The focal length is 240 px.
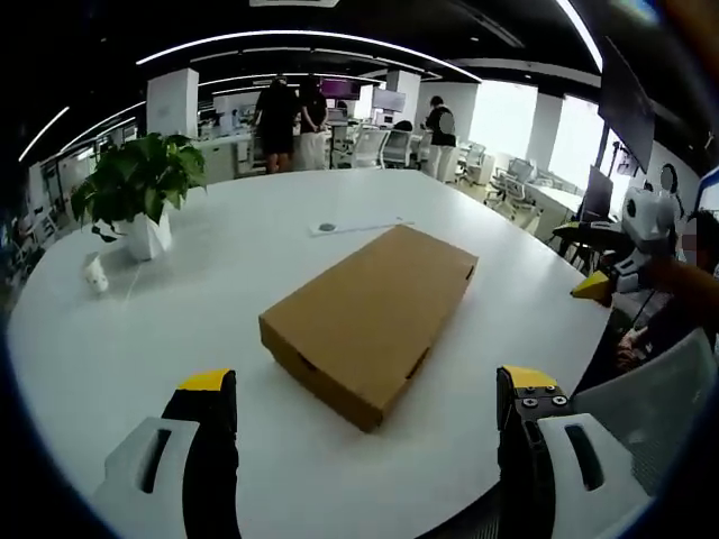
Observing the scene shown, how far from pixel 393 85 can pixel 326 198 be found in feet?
21.259

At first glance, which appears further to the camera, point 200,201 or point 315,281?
point 200,201

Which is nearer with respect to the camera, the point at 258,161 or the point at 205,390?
the point at 205,390

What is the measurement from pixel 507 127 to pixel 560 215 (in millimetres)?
3684

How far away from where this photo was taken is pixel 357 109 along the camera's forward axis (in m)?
5.224

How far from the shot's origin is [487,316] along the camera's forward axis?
37.8 cm

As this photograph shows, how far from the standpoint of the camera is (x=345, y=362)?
19.5 cm

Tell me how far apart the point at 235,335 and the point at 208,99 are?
7289mm

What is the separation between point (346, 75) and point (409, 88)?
1968 millimetres

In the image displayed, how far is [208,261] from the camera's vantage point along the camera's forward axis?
1.384 ft

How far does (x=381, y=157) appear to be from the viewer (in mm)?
2700

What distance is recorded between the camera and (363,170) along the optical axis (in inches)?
43.25

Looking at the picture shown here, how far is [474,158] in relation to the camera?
412.4cm

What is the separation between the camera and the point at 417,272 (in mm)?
309

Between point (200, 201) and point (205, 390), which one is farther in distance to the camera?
point (200, 201)

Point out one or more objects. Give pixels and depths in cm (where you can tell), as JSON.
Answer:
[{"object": "white pot", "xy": [147, 236]}, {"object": "closed brown cardboard shoe box", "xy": [369, 318], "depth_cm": 23.9}, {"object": "round white table", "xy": [169, 337], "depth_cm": 26.2}]

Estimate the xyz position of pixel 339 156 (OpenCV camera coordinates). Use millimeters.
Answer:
(-461, -1823, 3587)

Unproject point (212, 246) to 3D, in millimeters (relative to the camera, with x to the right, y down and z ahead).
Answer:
(-360, -49, 465)
